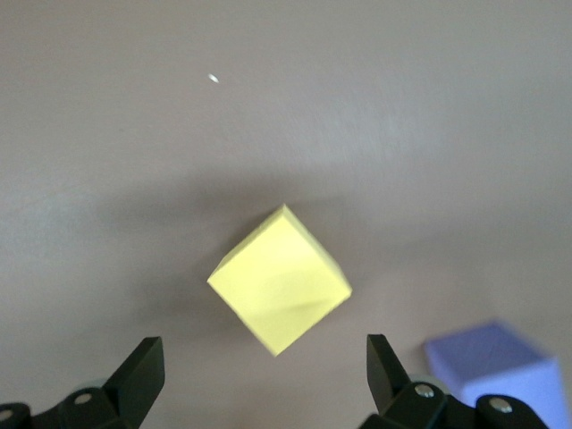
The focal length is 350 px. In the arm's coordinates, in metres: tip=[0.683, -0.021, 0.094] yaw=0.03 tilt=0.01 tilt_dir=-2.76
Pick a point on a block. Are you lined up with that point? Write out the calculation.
Block: at (279, 279)
Where the gripper would land: (270, 308)
Gap right in the image: about 0.006 m
Gap up in the image: about 0.018 m
Image right, in the arm's axes = (cos(yaw), sin(yaw)) = (cos(0.03), sin(0.03)) = (1.000, 0.030)
Image up, in the arm's axes = (-sin(yaw), cos(yaw)) = (-0.030, 1.000)
Move = gap right * image right + gap up * image up = 0.006 * (1.000, 0.030) + 0.018 * (-0.030, 1.000) = (0.005, 0.018) m
New position = tip + move = (0.683, -0.021) + (0.005, 0.018) = (0.688, -0.003) m
Length of the move = sqrt(0.005^2 + 0.018^2) = 0.019 m
Lined up (within 0.02 m)? 0.019 < 0.02, so yes
